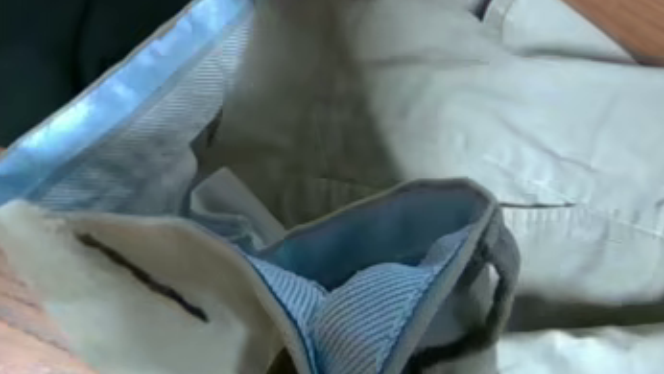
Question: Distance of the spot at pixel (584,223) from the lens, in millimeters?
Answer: 319 millimeters

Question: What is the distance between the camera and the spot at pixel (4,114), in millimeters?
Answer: 216 millimeters

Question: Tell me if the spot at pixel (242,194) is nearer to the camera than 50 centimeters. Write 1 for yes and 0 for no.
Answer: 1

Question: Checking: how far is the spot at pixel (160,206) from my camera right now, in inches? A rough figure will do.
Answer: 10 inches

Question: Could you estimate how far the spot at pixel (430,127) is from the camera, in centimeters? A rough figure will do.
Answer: 29 centimeters

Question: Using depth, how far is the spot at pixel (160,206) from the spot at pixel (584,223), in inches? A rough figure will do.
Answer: 8 inches

